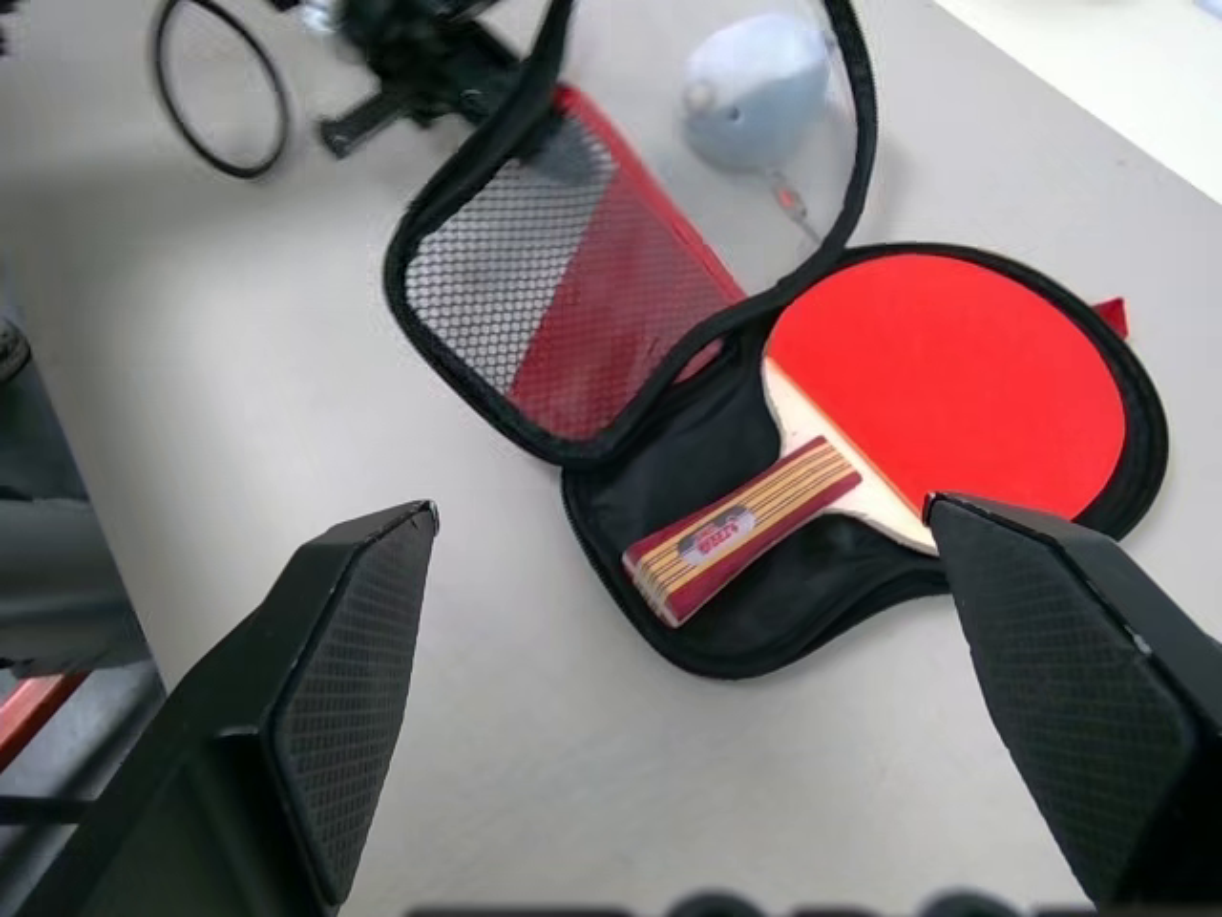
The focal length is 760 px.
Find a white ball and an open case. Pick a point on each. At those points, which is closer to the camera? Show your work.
White ball: at (764, 98), depth ≈ 36.5 cm
Open case: at (726, 610), depth ≈ 27.8 cm
Comparison: 27.8 < 36.5
Closer to the camera: open case
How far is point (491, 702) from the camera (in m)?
0.257
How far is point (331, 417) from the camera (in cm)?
30.2
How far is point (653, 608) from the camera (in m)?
0.273
